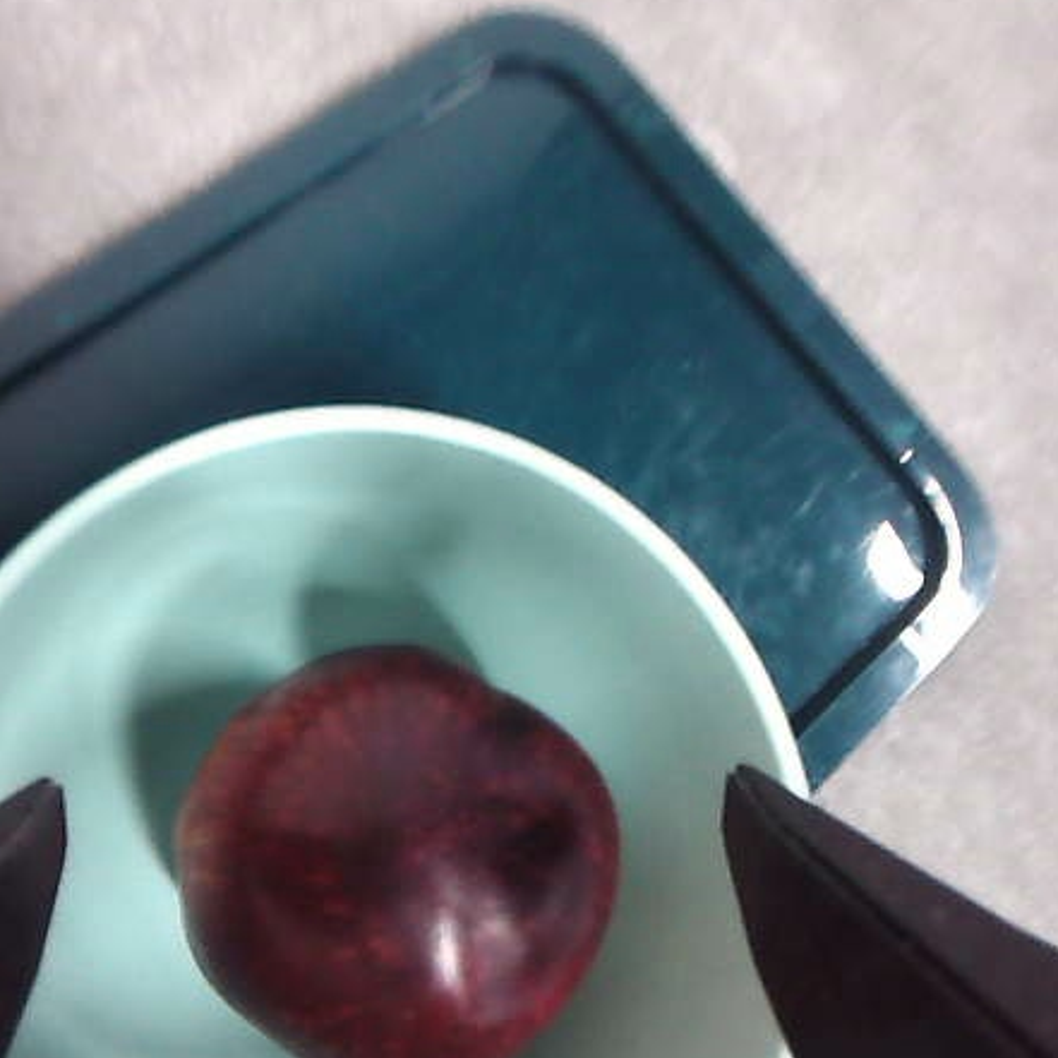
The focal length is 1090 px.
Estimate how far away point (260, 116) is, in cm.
22.4
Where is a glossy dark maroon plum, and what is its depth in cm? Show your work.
Pixel: (399, 838)
Edge pixels: (212, 752), (575, 983)
Size in pixels = √((575 - 212)² + (983 - 752)²) = 430 px
Actual size ≈ 5.9 cm
Depth = focal length · actual size / size in pixels = 1090 · 5.9 / 430 = 15.0 cm
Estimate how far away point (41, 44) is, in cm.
21.7
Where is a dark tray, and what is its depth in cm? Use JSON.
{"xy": [495, 241], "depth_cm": 22.8}
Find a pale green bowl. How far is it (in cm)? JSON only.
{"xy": [262, 545], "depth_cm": 18.6}
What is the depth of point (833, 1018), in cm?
9.8
